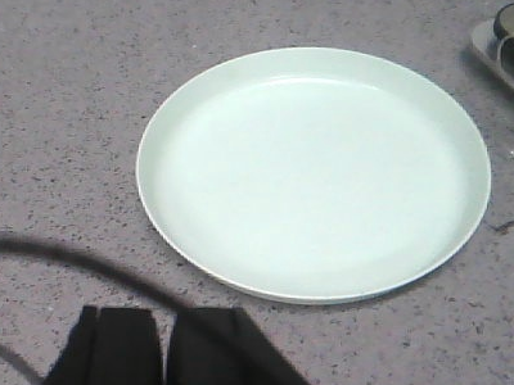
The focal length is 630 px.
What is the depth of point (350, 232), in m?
0.32
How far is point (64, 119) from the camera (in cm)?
41.0
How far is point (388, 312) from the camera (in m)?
0.30
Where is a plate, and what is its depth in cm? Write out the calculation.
Pixel: (314, 175)
Edge pixels: (136, 175), (490, 175)
Span in pixels = 490 - 136 = 354 px
Real span ≈ 17.9 cm
Depth = focal length * real span / span in pixels = 630 * 17.9 / 354 = 31.9 cm
